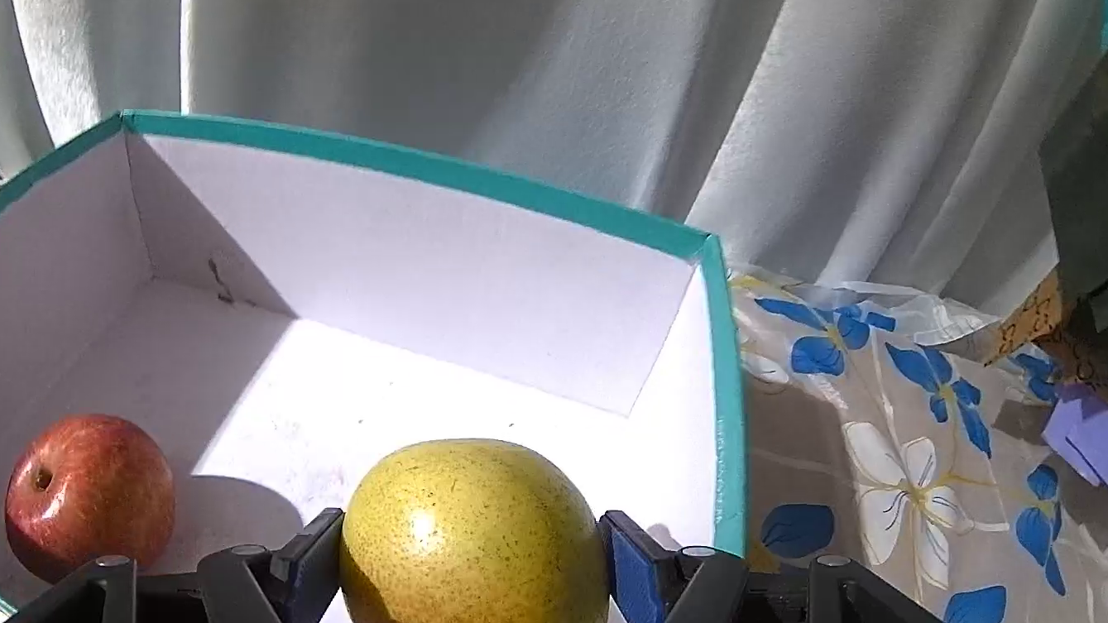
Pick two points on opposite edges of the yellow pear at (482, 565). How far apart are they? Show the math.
Real size ≈ 5.3 cm
Endpoints: (339, 565), (607, 565)
Size in the image = 607 - 339 = 268 px
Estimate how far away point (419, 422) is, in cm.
27.8
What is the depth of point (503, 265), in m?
0.255
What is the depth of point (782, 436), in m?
0.297
